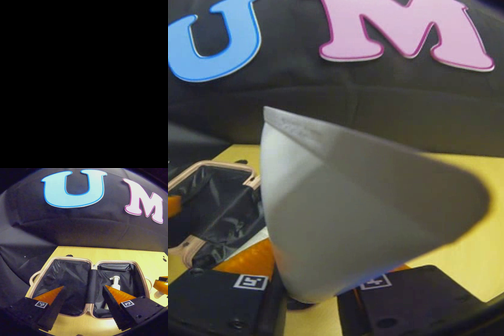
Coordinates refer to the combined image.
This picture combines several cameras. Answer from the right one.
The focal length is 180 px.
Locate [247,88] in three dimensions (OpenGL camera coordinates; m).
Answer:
(-0.217, 0.235, -0.383)

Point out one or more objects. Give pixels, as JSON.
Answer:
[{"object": "tube", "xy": [355, 213]}]

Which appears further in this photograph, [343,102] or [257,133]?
[257,133]

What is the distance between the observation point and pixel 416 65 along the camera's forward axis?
0.289m

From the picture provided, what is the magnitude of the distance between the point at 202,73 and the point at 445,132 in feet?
2.190

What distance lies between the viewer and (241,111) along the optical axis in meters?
0.449

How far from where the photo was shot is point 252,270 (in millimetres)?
78

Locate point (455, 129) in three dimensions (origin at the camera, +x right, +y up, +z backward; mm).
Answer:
(328, 116, -388)

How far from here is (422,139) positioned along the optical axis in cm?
44.2

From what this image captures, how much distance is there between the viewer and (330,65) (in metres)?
0.328

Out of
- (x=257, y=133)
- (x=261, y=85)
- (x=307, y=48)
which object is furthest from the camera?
(x=257, y=133)

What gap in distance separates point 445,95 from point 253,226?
0.508 metres

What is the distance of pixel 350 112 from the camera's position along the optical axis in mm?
420

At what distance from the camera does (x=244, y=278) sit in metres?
0.061

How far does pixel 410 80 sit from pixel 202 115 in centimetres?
58.6

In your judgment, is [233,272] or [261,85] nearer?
[233,272]

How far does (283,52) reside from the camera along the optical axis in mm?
305

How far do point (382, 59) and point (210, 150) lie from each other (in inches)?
25.93
